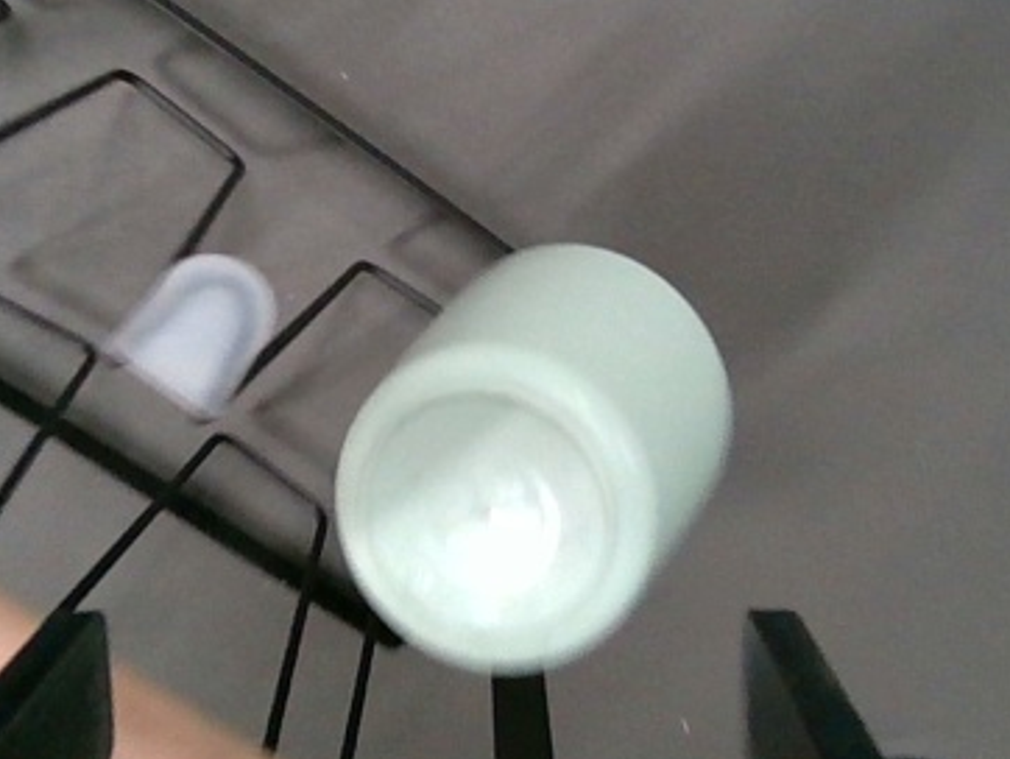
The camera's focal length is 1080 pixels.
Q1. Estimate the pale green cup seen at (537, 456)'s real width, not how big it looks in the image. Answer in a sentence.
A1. Side to side, the width of the pale green cup seen at (537, 456) is about 5.4 cm.

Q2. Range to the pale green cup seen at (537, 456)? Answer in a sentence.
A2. In this image, the depth of the pale green cup seen at (537, 456) is roughly 16.9 cm.

